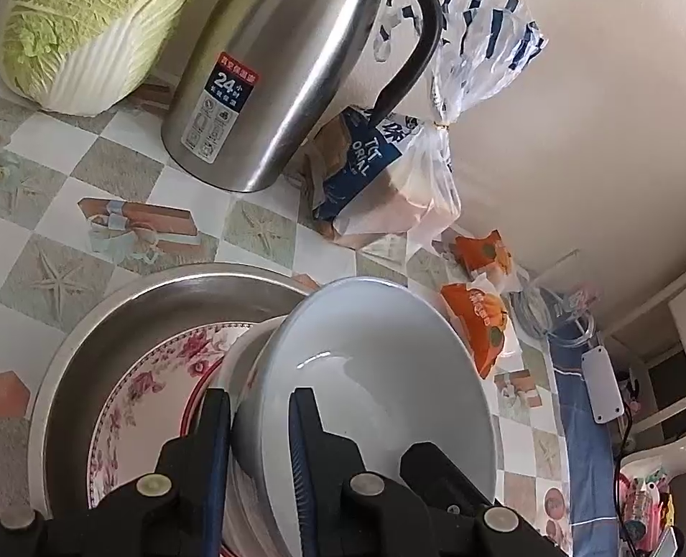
Q: Find the depth of the point at [166, 546]. (in meters) No need to be exact.
A: Approximately 0.06 metres.
Q: distance from camera to the point at [482, 520] in meters? No need to be exact.
A: Approximately 0.07 metres.
Q: Need depth of the point at [235, 221] from the camera. (in meters) No need to be exact.
A: Approximately 0.36 metres.
Q: checking depth order, the point at [186, 186] or the point at [557, 377] nearer the camera?
A: The point at [186, 186].
Q: Tell me: the point at [539, 324] or the point at [409, 164], which is nearer the camera?
A: The point at [409, 164].
